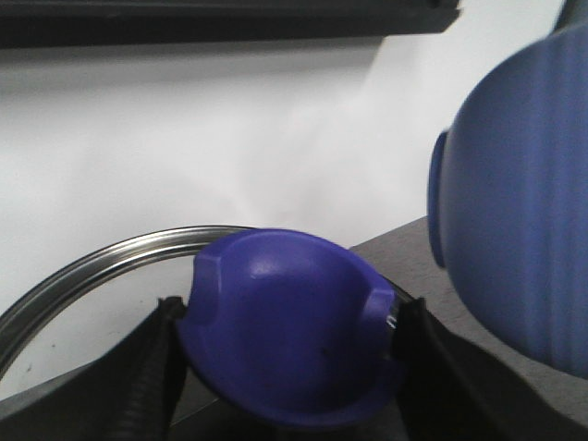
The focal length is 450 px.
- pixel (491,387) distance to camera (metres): 0.078
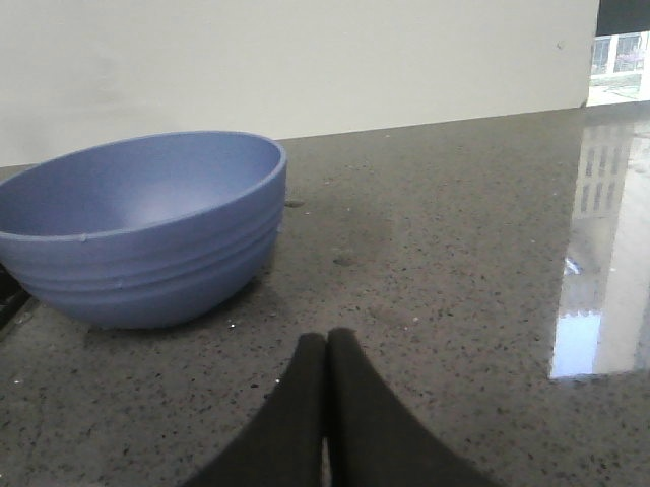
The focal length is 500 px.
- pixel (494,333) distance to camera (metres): 0.229
